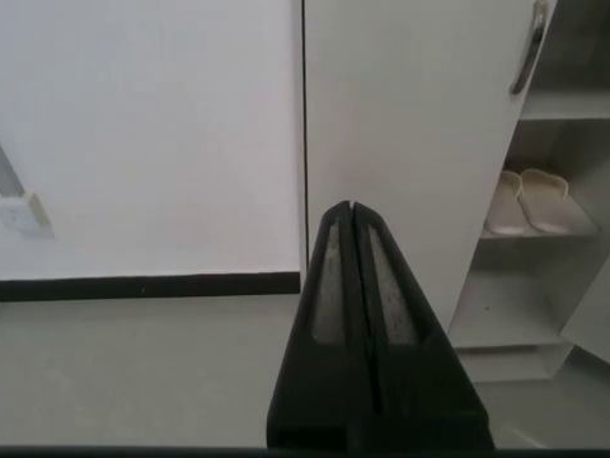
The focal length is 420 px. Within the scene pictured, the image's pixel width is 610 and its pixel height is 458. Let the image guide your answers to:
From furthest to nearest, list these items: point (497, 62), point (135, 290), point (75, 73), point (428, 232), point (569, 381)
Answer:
point (135, 290) → point (569, 381) → point (75, 73) → point (428, 232) → point (497, 62)

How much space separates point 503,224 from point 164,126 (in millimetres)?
570

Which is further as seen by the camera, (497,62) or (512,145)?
(512,145)

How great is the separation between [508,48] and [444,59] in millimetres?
63

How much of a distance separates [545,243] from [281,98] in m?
0.557

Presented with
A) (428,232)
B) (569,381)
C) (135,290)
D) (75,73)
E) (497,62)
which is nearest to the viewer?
(497,62)

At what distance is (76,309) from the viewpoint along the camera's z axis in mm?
938

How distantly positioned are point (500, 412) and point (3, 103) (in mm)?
1006

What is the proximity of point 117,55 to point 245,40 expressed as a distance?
19.6 cm

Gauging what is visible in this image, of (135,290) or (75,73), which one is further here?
(135,290)

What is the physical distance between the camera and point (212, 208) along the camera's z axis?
2.666ft

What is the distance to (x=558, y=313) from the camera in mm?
724

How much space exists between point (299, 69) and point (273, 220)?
0.474m

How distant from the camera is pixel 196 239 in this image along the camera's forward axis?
862 millimetres

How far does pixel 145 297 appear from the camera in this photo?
3.113 ft

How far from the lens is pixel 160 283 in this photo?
0.924 m

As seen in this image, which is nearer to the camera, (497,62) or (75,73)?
(497,62)

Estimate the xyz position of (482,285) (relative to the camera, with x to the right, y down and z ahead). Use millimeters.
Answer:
(347, 111, 800)

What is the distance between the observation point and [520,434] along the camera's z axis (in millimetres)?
723

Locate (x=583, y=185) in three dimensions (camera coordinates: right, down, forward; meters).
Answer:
(0.450, -0.071, 0.653)

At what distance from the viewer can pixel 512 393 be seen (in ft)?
2.558

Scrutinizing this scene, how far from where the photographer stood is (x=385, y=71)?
1.301 feet

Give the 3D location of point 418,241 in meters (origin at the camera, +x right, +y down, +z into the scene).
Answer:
(0.149, 0.016, 0.541)
